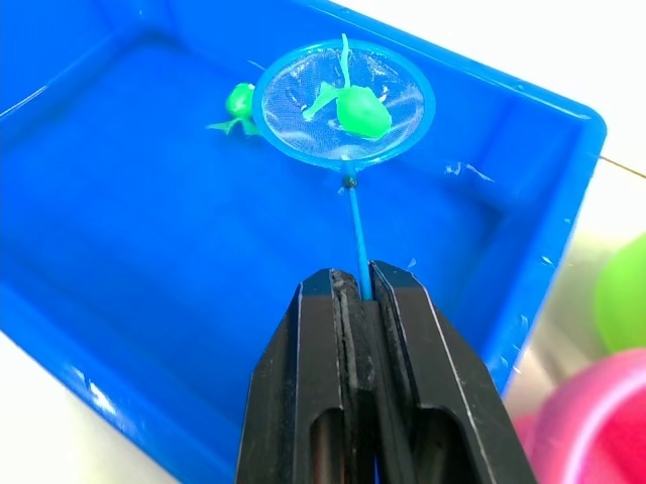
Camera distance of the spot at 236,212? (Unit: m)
0.219
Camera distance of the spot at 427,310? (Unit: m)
0.068
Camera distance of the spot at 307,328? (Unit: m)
0.066
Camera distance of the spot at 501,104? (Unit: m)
0.188
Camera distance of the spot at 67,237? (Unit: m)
0.209
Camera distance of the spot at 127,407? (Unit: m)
0.108
